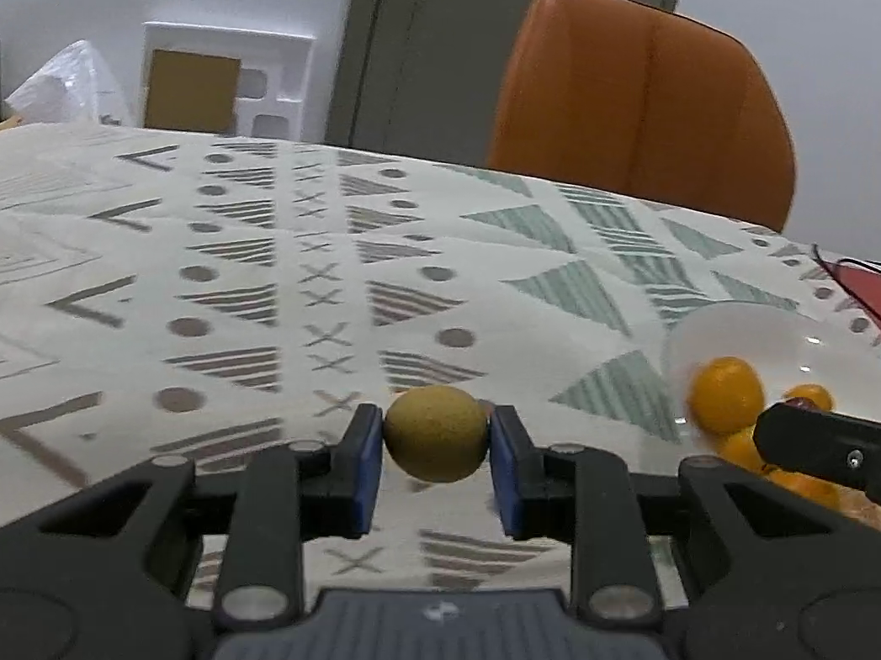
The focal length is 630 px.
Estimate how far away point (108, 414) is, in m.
0.208
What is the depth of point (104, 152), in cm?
39.1
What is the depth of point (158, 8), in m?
1.421
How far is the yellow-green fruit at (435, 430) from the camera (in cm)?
14.3
